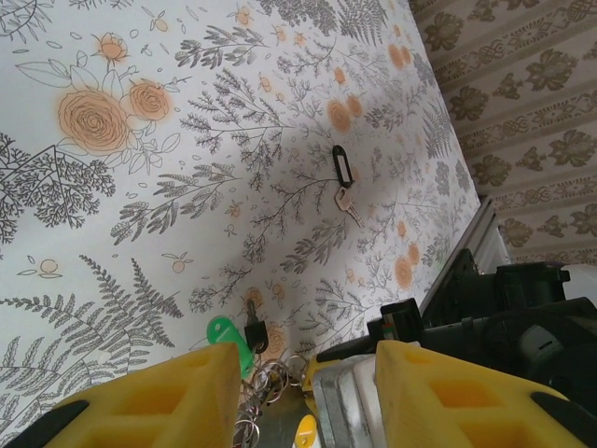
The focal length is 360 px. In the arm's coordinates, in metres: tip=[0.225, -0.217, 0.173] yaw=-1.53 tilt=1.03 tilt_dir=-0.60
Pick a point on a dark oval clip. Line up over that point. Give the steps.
Dark oval clip: pixel (340, 161)
Where the gripper would land: (106, 349)
Gap right in the picture: about 0.209 m
Gap up in the picture: about 0.188 m
Picture right, in the arm's axes = (cos(yaw), sin(yaw)) = (cos(-1.53), sin(-1.53)) = (0.041, -0.999)
Picture up, in the arm's axes = (-sin(yaw), cos(yaw)) = (0.999, 0.041)
Move = gap right * picture right + gap up * picture up = 0.209 * (0.041, -0.999) + 0.188 * (0.999, 0.041) = (0.196, -0.201) m
Goal = tip + move = (0.225, -0.217) + (0.196, -0.201) = (0.421, -0.418) m
Length of the move = sqrt(0.196^2 + (-0.201)^2) = 0.281 m
Lined up before the move (within 0.02 m)? 0.281 >= 0.02, so no
